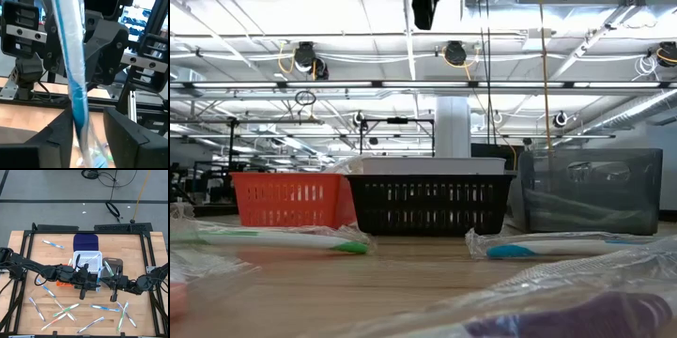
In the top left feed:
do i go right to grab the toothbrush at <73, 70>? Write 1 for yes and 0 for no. 0
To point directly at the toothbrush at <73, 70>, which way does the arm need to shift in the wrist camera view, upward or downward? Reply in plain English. Camera frame says up.
